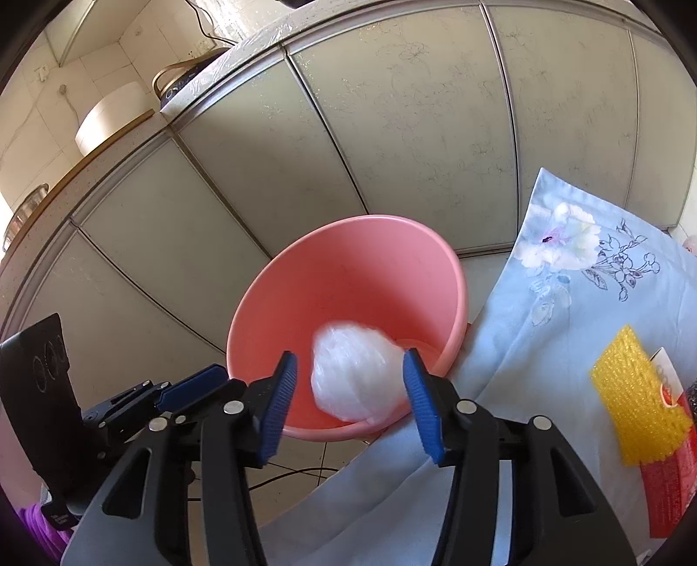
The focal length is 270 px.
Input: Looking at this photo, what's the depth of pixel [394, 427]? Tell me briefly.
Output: Roughly 14.8 cm.
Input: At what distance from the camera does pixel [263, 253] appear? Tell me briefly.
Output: It's 85.6 cm away.
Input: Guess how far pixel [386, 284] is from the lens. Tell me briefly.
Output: 33.4 cm.
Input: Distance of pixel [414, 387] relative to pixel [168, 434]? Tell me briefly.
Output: Around 9.2 cm, point to point.
